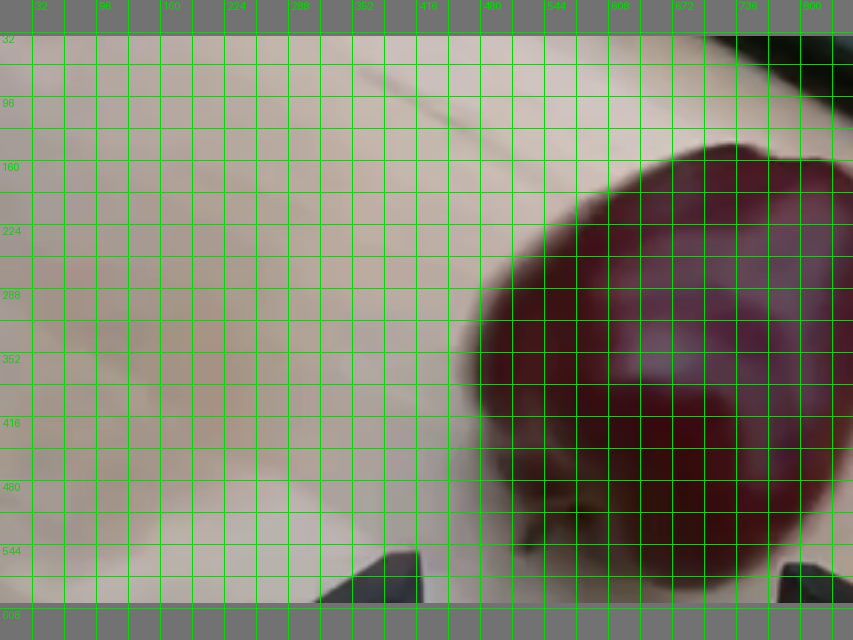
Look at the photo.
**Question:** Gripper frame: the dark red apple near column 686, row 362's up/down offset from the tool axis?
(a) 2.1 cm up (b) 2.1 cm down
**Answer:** (a)

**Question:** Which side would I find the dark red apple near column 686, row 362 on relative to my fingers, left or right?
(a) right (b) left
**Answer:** (a)

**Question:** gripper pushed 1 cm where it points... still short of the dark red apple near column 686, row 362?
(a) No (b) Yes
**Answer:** (b)

